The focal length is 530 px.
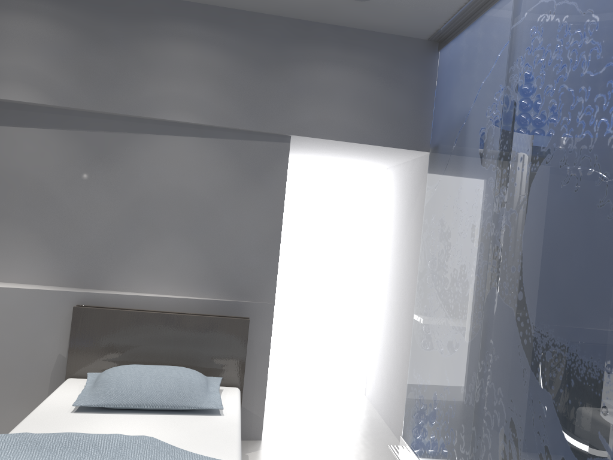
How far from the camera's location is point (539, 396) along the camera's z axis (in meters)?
2.03

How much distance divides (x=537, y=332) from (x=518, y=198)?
1.93ft

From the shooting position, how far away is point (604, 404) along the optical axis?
1687mm

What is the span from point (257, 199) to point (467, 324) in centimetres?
151

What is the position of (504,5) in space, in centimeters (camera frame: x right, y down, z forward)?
(100, -114, 269)

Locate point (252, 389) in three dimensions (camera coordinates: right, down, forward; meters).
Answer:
(-0.35, 1.04, 3.45)

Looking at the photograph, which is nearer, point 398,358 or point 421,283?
point 421,283

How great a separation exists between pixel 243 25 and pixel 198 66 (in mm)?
393

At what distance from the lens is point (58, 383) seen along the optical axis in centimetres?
317

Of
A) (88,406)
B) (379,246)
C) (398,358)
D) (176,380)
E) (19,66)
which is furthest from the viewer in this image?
(379,246)

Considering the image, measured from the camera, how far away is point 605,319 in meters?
1.72

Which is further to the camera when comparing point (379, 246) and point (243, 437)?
point (379, 246)

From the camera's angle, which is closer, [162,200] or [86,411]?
[86,411]

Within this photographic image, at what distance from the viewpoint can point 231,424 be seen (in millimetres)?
2576

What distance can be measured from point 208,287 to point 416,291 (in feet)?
4.53

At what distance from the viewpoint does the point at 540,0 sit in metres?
2.30

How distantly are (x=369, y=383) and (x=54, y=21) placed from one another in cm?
358

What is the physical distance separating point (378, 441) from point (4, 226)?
280 cm

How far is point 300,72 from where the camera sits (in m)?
3.44

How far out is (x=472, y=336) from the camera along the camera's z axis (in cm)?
269

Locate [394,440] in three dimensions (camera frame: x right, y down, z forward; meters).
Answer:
(0.61, 1.46, 3.69)

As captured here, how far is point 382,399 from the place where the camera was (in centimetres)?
415

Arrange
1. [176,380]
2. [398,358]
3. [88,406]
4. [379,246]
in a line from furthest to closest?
[379,246] > [398,358] > [176,380] > [88,406]
